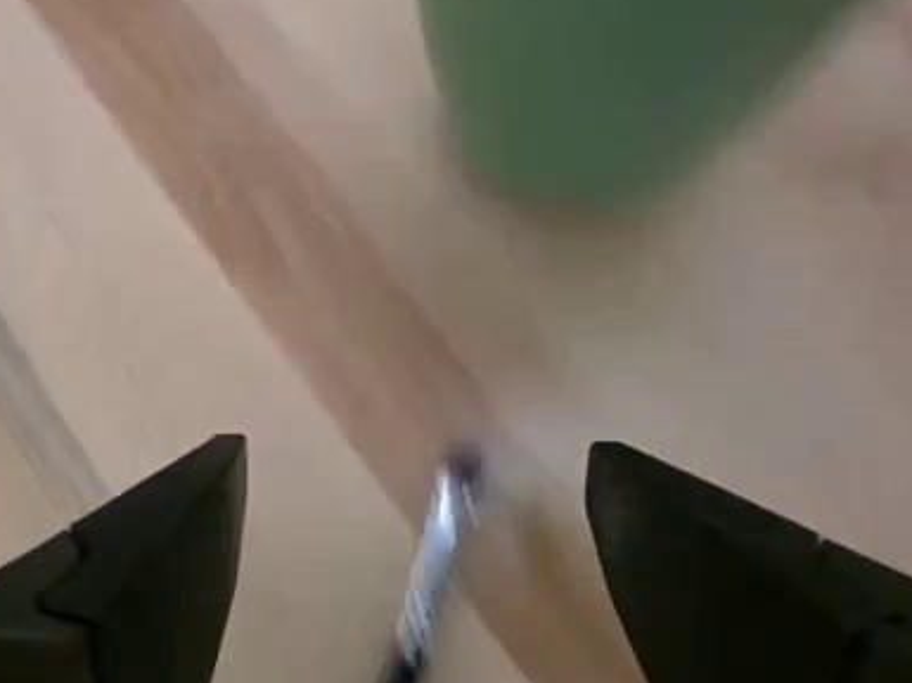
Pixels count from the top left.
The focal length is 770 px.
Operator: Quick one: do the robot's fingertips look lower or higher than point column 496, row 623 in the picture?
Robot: The robot's fingertips are higher in the picture.
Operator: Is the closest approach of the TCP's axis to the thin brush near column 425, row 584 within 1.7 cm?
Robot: no
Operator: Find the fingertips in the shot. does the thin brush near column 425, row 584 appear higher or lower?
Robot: The thin brush near column 425, row 584 is lower in the shot.
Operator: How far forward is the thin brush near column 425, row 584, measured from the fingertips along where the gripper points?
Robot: The thin brush near column 425, row 584: 0.023 m.
